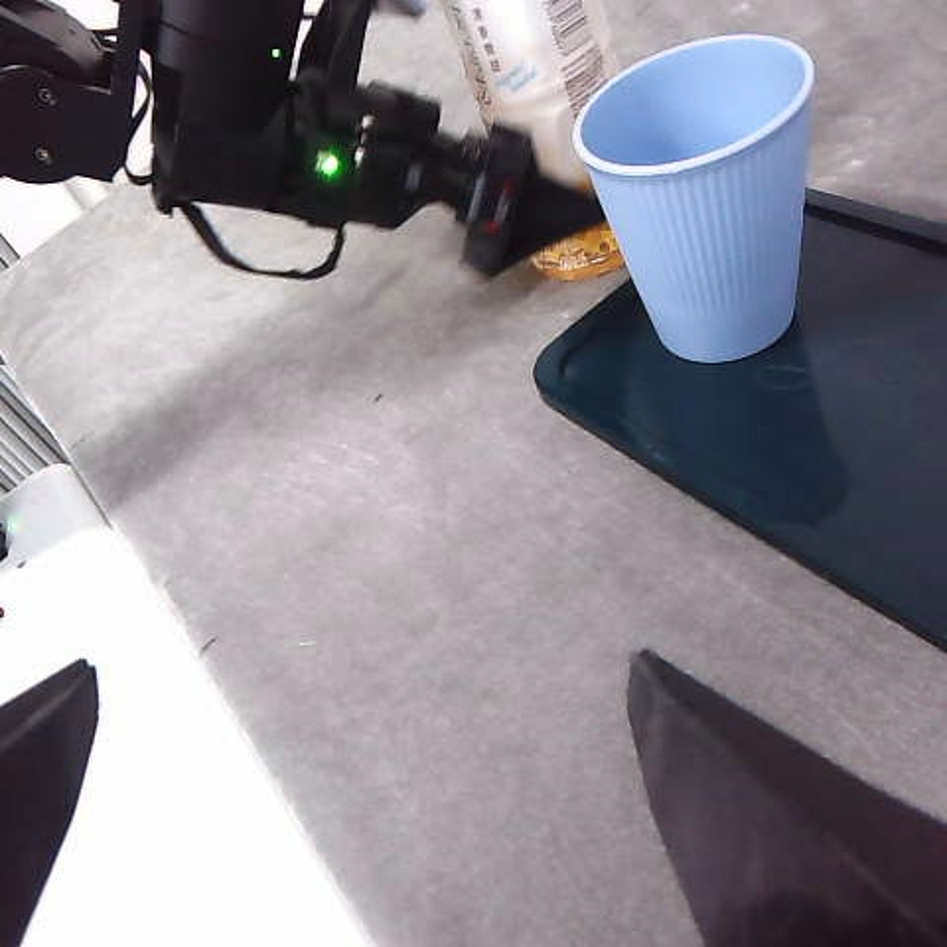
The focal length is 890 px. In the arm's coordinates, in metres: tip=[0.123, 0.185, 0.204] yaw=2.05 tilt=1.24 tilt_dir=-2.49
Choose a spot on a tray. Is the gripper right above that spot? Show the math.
Tray: pixel (821, 454)
Spot straight below the gripper: below the picture
Offset right in the picture ≈ 0.101 m
Offset up in the picture ≈ 0.174 m
Picture right, in the arm's axes = (cos(yaw), sin(yaw)) = (cos(2.05), sin(2.05)) = (-0.461, 0.887)
Picture up, in the arm's axes = (-sin(yaw), cos(yaw)) = (-0.887, -0.461)
Move = offset right · picture right + offset up · picture up = 0.101 · (-0.461, 0.887) + 0.174 · (-0.887, -0.461) = (-0.201, 0.009) m
Target = tip + move = (0.123, 0.185) + (-0.201, 0.009) = (-0.078, 0.194) m
Distance to move = √((-0.201)² + 0.009²) = 0.201 m
Lined up (within 0.02 m)? 0.201 ≥ 0.02, so no
